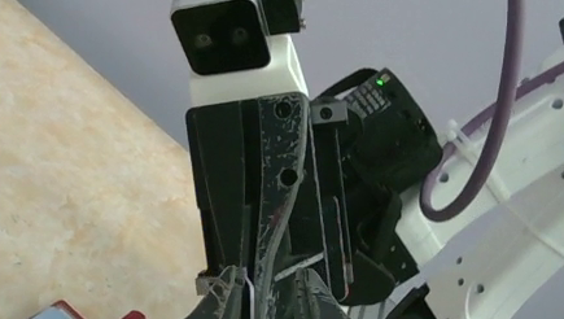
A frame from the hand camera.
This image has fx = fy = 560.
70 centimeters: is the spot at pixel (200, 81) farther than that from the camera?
no
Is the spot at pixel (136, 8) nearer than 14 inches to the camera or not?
no
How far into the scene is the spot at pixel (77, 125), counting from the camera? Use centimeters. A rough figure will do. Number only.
65
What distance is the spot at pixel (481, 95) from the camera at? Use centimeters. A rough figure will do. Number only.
76
